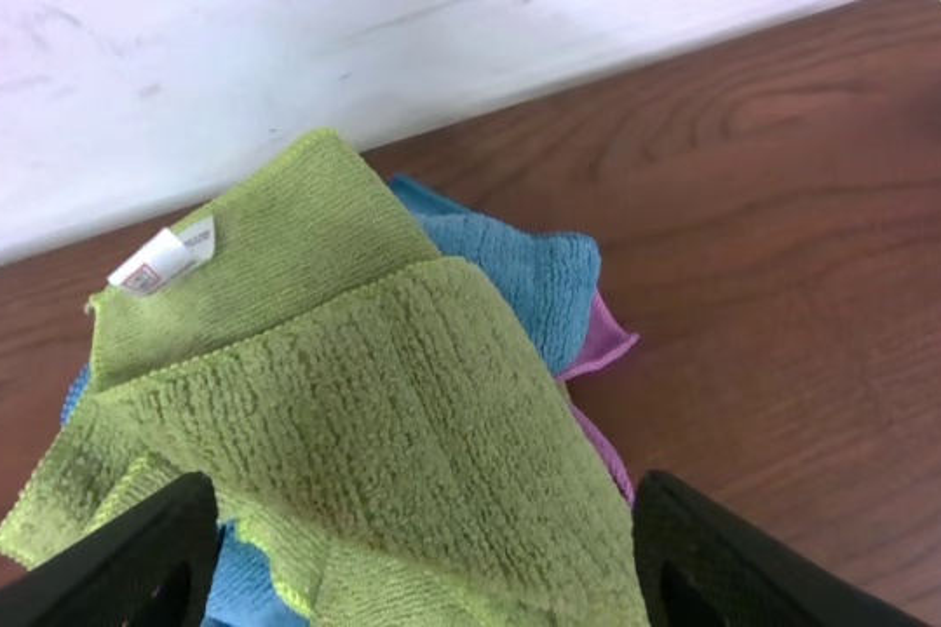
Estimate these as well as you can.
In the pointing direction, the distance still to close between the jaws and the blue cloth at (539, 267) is 12.9 cm.
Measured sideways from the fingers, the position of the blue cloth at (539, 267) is 4.5 cm to the right.
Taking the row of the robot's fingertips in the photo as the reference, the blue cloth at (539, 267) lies above it.
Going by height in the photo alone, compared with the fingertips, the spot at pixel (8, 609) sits lower.
